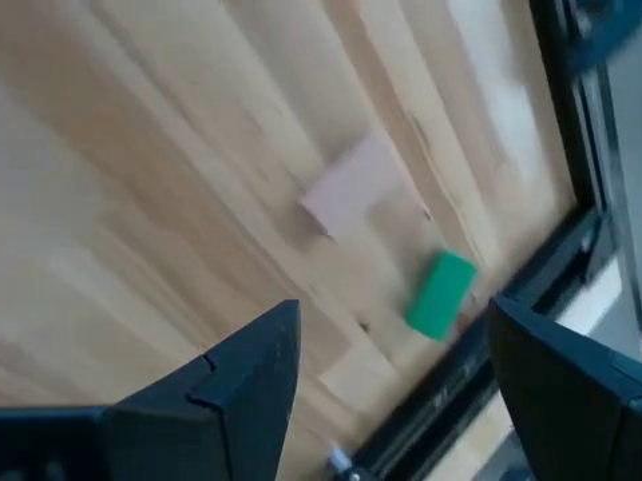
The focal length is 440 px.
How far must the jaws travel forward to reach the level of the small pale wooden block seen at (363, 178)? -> 0.175 m
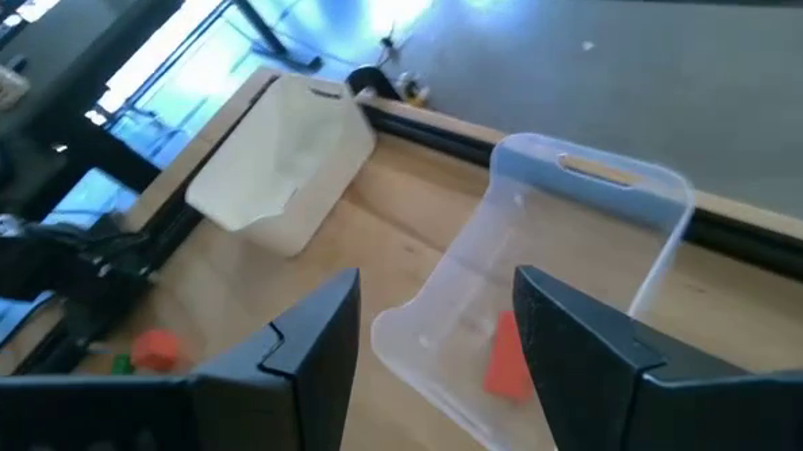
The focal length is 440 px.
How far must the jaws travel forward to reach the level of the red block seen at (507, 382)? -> 0.161 m
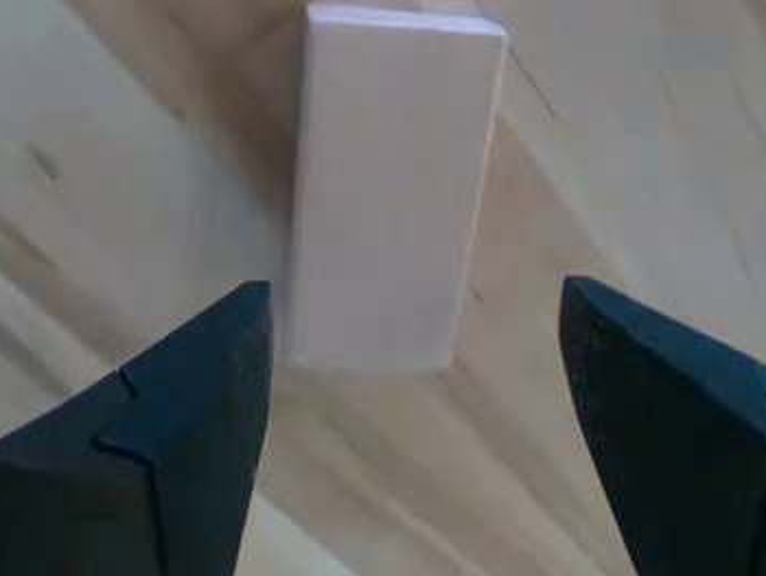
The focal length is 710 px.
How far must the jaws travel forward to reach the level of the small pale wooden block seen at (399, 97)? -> 0.014 m
